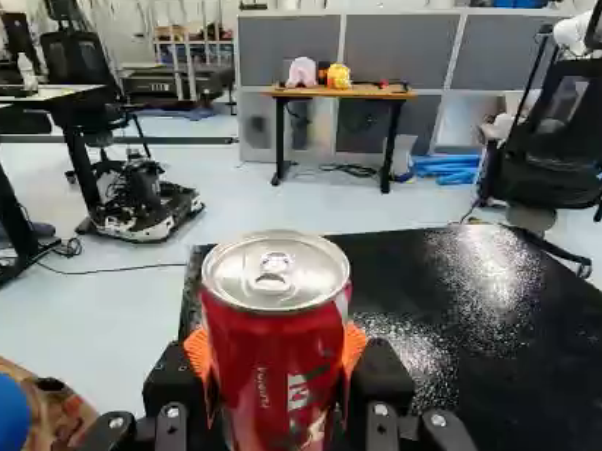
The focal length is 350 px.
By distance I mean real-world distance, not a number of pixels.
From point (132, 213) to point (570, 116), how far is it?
2.161 meters

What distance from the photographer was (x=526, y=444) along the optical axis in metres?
0.242

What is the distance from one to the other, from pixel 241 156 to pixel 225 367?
11.284ft

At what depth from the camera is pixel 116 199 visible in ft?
6.936

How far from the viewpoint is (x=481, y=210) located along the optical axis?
101.28 inches

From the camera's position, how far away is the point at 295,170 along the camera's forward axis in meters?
3.262

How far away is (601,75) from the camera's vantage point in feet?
4.674

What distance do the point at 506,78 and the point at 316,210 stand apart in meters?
1.819

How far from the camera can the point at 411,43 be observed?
2.833 meters

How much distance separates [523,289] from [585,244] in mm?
2258

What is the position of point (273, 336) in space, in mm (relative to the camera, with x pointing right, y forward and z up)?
(-9, 114, -38)

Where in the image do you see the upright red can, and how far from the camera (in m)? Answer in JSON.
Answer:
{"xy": [273, 393], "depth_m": 0.125}

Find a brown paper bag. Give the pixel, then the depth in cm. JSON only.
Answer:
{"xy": [41, 407], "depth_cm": 78.3}

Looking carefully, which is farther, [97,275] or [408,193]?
[408,193]

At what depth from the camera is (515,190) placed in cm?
176.5

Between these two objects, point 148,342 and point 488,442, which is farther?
point 148,342

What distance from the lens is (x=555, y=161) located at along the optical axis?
170.3 cm

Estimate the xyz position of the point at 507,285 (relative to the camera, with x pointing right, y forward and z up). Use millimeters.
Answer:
(238, 416, -71)
